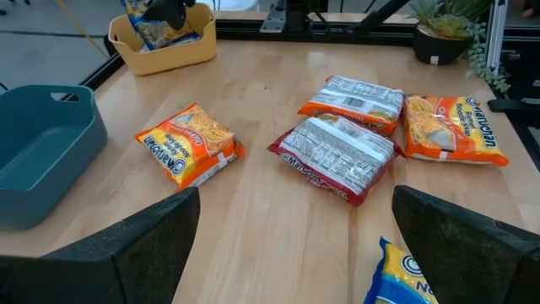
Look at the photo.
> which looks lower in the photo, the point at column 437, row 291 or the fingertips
In the photo, the point at column 437, row 291 appears lower than the fingertips.
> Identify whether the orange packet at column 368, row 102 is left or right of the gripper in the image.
From what I can see, right.
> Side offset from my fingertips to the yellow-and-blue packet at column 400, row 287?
For the yellow-and-blue packet at column 400, row 287: 9.5cm to the right.
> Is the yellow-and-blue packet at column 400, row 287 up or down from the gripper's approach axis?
In the gripper frame, pointing straight at the yellow-and-blue packet at column 400, row 287 requires the gripper to move down.
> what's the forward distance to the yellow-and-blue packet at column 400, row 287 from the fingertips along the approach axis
The yellow-and-blue packet at column 400, row 287 is 7.6cm ahead.
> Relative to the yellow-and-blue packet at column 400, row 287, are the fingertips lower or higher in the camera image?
The fingertips are higher in the camera image.
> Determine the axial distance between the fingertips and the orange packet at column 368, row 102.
30.1cm.
